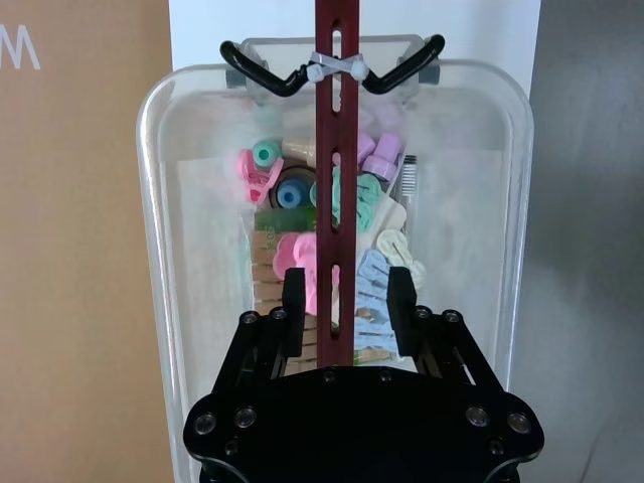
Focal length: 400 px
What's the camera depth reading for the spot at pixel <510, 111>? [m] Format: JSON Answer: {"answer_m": 0.190}
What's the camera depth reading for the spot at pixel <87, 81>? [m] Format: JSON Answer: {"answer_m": 0.370}
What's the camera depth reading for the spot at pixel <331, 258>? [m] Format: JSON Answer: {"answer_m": 0.184}
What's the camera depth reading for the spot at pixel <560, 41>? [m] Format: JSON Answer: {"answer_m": 0.776}
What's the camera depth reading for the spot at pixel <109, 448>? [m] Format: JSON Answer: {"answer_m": 0.456}
